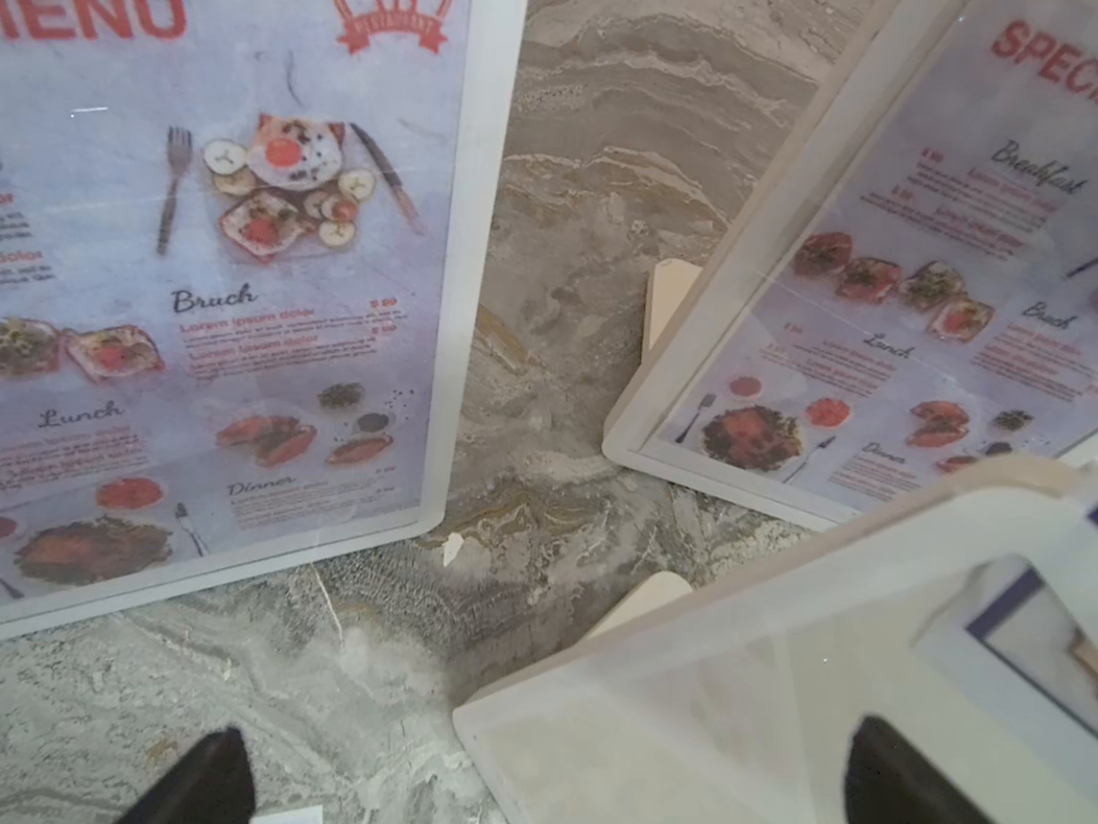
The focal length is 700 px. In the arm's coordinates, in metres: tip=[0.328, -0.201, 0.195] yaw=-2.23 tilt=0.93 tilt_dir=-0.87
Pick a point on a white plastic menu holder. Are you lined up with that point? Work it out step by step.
White plastic menu holder: pixel (38, 134)
Going straight down, the gripper lands at: (413, 722)
Offset right in the image: about -0.084 m
Offset up in the image: about 0.084 m
Image right, in the arm's axes = (cos(yaw), sin(yaw)) = (cos(-2.23), sin(-2.23)) = (-0.612, -0.790)
Image up, in the arm's axes = (-sin(yaw), cos(yaw)) = (0.790, -0.612)
Move = offset right * image right + offset up * image up = -0.084 * (-0.612, -0.790) + 0.084 * (0.790, -0.612) = (0.118, 0.015) m
Goal = tip + move = (0.328, -0.201) + (0.118, 0.015) = (0.446, -0.186) m
Distance to move = sqrt(0.118^2 + 0.015^2) = 0.119 m
Lined up (within 0.02 m)? 0.119 >= 0.02, so no
